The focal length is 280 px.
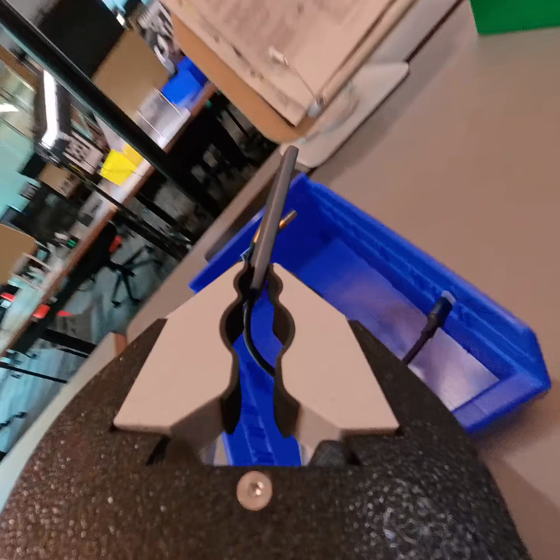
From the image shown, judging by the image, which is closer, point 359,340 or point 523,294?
point 359,340

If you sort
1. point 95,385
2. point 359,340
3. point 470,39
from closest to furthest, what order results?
point 95,385 < point 359,340 < point 470,39

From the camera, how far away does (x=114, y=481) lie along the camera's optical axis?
0.160ft

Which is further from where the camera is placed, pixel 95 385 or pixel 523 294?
pixel 523 294

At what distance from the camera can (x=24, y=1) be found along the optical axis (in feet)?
15.71

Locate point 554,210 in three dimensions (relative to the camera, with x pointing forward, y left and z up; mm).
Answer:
(282, -244, 60)

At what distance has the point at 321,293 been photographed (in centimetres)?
38.0

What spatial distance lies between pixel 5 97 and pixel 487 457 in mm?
7487

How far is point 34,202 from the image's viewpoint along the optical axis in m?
2.27

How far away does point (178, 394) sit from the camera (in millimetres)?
68

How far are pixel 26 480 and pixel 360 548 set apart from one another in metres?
0.06

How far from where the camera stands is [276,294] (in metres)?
0.11

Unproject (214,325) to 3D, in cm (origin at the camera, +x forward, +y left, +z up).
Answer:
(9.1, 2.2, -1.5)

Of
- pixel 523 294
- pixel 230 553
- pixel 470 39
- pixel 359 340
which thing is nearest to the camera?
pixel 230 553

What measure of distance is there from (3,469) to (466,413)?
1.02 metres

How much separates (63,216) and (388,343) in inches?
112.98

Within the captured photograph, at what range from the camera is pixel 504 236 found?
0.965 feet

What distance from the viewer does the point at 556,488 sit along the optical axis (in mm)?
192

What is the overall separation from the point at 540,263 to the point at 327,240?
224 millimetres

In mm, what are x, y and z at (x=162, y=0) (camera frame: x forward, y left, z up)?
(375, 153, 356)

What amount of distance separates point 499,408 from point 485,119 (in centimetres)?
34.8

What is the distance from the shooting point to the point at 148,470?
0.05 meters

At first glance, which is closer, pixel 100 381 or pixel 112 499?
pixel 112 499
